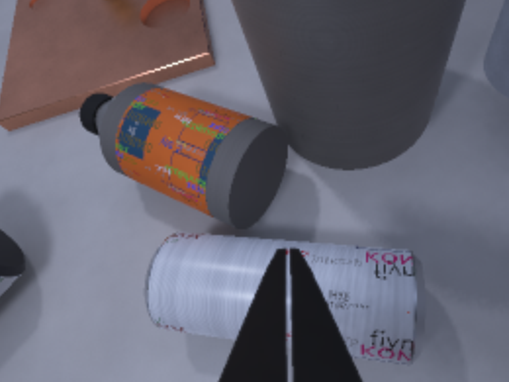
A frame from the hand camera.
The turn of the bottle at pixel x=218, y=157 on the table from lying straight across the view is 30°.
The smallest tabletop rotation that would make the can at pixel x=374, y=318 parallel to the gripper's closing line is 8°.
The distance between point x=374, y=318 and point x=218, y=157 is 10.7 centimeters.
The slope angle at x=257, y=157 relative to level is 90°.
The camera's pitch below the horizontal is 61°.
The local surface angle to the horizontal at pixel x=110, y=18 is 0°.
